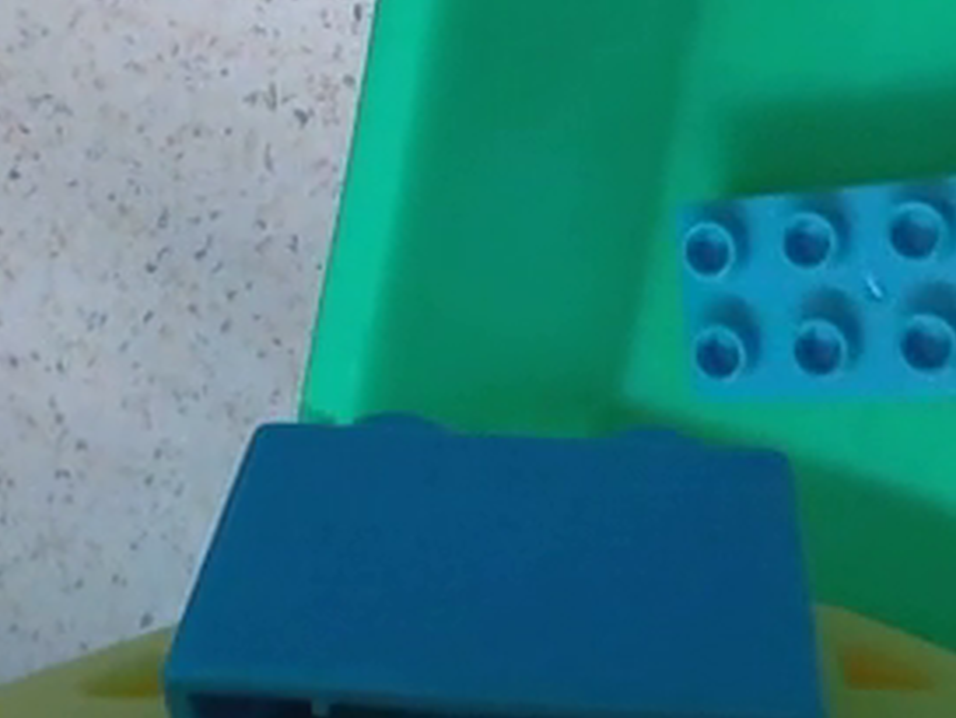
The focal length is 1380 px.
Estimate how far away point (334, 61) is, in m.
0.286
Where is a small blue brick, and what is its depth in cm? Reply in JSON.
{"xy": [502, 632], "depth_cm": 6.3}
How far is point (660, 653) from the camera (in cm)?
6.2
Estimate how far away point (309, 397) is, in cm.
18.8
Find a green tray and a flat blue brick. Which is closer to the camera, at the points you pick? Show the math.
Green tray: pixel (407, 120), depth: about 17.9 cm
Flat blue brick: pixel (891, 278), depth: about 20.2 cm
Compare the depths: 17.9 < 20.2
Closer: green tray
